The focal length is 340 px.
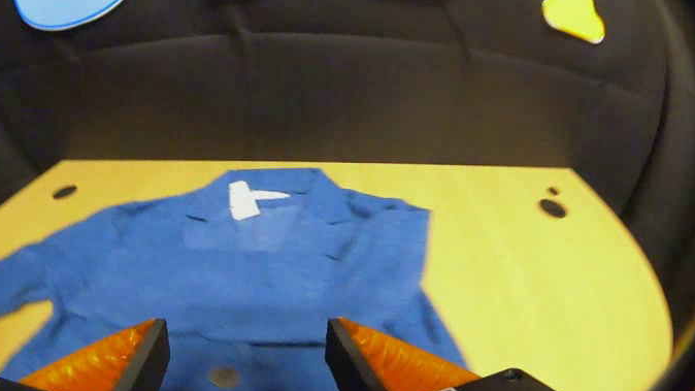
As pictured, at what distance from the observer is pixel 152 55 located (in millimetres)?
408

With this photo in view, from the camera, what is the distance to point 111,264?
29.8 cm

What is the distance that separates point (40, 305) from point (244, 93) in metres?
0.47

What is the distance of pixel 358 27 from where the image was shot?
17.23 inches

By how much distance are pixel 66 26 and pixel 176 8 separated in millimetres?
189

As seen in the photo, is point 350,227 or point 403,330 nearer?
point 403,330

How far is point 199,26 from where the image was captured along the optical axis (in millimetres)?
409

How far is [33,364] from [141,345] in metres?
0.22

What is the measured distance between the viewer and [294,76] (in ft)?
1.61

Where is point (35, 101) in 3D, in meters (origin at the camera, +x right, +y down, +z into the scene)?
(-0.520, -0.193, 0.356)

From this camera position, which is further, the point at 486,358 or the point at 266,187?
the point at 266,187

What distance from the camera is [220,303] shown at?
0.28m

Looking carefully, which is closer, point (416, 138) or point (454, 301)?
point (454, 301)

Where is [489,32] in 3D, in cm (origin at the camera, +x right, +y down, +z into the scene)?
(25.6, -28.1, 44.1)

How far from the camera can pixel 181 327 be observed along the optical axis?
0.803ft

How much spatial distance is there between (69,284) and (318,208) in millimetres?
329

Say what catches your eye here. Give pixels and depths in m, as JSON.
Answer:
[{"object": "garment", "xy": [245, 273], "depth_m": 0.323}]

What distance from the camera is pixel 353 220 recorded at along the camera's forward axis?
423 mm
